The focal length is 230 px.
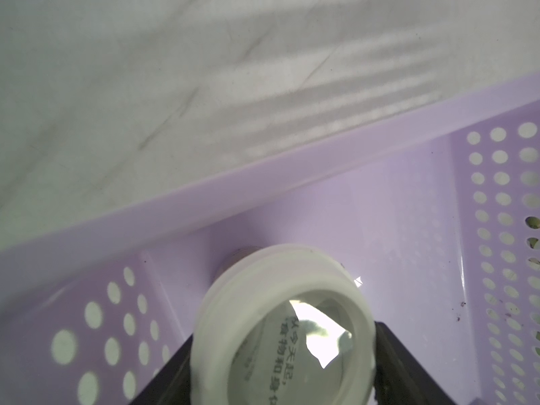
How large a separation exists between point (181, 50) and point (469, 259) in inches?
10.27

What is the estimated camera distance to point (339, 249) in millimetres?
160

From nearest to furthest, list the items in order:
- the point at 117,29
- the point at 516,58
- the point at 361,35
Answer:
the point at 117,29 → the point at 361,35 → the point at 516,58

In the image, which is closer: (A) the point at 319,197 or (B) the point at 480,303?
(A) the point at 319,197

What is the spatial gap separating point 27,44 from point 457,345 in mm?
361

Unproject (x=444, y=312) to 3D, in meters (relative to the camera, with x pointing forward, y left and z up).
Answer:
(0.198, -0.161, -0.095)

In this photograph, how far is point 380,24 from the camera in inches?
5.70

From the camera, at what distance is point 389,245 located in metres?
0.170

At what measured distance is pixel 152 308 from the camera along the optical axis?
0.413 ft

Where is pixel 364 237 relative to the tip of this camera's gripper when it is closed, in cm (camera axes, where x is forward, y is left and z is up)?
(6.9, -6.4, 2.7)

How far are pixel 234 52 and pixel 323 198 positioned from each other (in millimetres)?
97

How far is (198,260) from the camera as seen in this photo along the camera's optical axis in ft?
0.452

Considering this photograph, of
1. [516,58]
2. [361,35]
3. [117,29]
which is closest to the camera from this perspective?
[117,29]

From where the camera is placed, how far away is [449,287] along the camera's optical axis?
195 millimetres

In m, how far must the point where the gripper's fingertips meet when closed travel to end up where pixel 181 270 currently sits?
0.072

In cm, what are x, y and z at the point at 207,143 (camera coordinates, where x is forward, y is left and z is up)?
(13.0, 3.4, 3.1)

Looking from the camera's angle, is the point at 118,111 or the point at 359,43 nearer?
the point at 118,111

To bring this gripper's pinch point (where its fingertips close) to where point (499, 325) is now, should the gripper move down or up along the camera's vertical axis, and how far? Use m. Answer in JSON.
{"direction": "down", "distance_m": 0.049}

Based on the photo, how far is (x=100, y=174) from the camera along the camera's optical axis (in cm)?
11.9

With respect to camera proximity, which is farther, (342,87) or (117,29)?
(342,87)

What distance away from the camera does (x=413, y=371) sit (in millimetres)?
67

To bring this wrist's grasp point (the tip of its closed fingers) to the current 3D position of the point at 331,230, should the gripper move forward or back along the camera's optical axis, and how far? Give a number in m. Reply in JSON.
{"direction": "forward", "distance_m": 0.062}

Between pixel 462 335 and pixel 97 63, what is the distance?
1.109 ft

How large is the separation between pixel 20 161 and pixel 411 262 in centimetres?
24.8

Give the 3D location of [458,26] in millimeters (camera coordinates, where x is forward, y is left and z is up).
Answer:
(159, -140, 122)

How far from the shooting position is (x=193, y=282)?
139 mm

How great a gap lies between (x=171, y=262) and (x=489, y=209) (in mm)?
226
